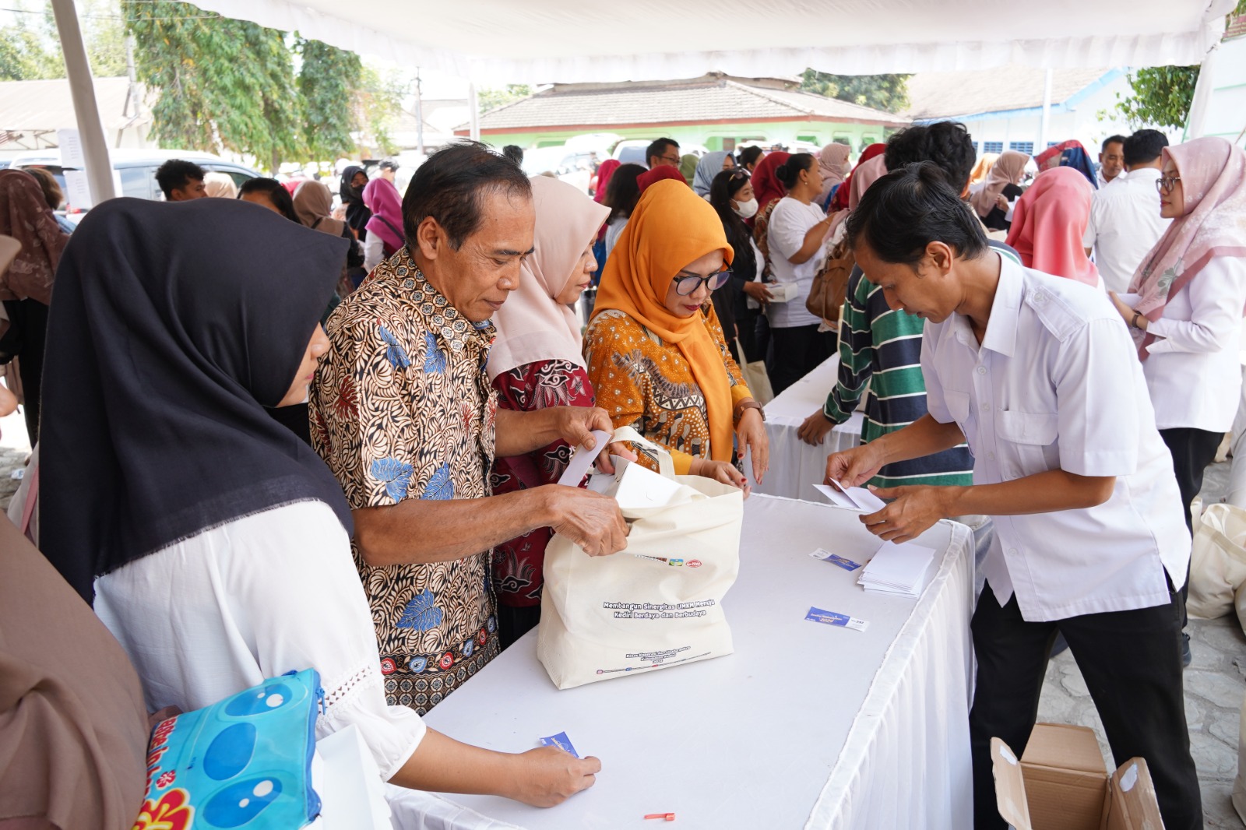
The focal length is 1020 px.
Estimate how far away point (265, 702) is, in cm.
117.2
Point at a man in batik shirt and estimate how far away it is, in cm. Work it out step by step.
Pixel: (440, 429)
Edges: (430, 708), (445, 149)
Apparent span = √((445 − 430)² + (708 − 149)²) = 559 px
Real span ≈ 97.2 cm
Depth = focal length × real span ÷ apparent span = 1020 × 97.2 ÷ 559 = 177.4 cm
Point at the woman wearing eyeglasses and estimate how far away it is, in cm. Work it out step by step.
Pixel: (674, 340)
Edges: (645, 191), (702, 475)
Apparent span = √((702 − 645)² + (475 − 191)²) = 290 px
Real span ≈ 68.3 cm
Depth = focal length × real span ÷ apparent span = 1020 × 68.3 ÷ 290 = 240.2 cm
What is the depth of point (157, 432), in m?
1.214
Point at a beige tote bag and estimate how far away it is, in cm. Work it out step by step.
Pixel: (645, 580)
Edges: (564, 687), (714, 483)
Apparent span = √((714 − 564)² + (687 − 483)²) = 253 px
Real span ≈ 42.2 cm
Depth = focal length × real span ÷ apparent span = 1020 × 42.2 ÷ 253 = 170.1 cm
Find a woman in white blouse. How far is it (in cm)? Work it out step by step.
Pixel: (224, 479)
Edges: (90, 215), (394, 782)
Apparent span = √((394 − 90)² + (782 − 215)²) = 643 px
Real span ≈ 78.1 cm
Depth = focal length × real span ÷ apparent span = 1020 × 78.1 ÷ 643 = 123.9 cm
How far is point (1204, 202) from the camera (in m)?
3.271
